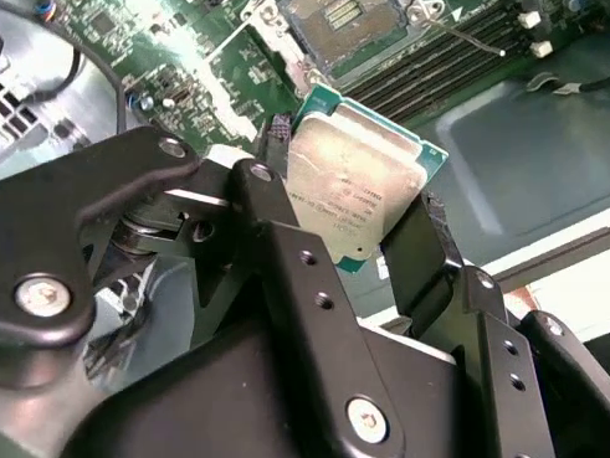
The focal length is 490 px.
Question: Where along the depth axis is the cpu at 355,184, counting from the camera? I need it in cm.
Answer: About 14.7 centimeters.

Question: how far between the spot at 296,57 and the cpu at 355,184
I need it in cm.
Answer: About 16.8 centimeters.

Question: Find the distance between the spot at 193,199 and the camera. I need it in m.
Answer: About 0.104 meters.

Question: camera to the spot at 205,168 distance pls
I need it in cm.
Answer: About 11.6 centimeters.

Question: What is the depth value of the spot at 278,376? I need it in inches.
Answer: About 2.9 inches.

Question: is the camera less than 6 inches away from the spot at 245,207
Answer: Yes.

